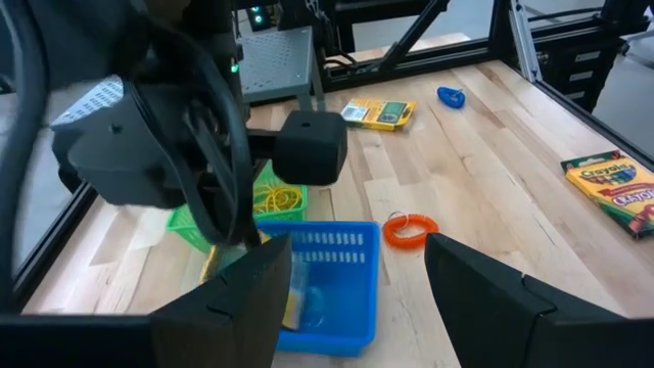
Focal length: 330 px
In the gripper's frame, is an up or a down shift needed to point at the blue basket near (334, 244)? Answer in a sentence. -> In the gripper frame, the vertical direction toward the blue basket near (334, 244) is down.
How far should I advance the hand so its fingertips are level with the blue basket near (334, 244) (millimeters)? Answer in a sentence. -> The forward offset of the blue basket near (334, 244) from the gripper's fingertips along the gripper's axis is 187 millimeters.
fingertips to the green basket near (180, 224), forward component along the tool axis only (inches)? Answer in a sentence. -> Counting only the direction the gripper points, the green basket near (180, 224) is ahead of the jaw tips by 9.0 inches.
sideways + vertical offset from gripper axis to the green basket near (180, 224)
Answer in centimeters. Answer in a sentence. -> Aligning the claw with the green basket near (180, 224) in the tool frame takes 17.5 centimeters left and 10.6 centimeters down.
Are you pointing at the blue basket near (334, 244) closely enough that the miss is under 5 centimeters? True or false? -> false
